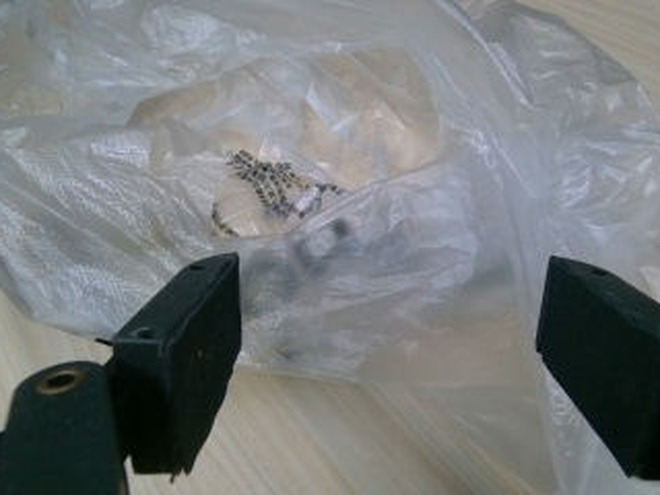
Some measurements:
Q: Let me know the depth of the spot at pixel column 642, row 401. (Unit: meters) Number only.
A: 0.065
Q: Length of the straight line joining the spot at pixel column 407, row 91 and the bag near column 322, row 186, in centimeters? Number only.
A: 7.7
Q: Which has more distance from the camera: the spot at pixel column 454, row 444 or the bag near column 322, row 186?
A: bag near column 322, row 186
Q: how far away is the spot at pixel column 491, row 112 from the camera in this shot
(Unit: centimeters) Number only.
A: 18.5
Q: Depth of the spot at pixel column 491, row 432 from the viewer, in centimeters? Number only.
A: 16.4
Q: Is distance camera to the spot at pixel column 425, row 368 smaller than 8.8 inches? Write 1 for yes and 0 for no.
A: 1
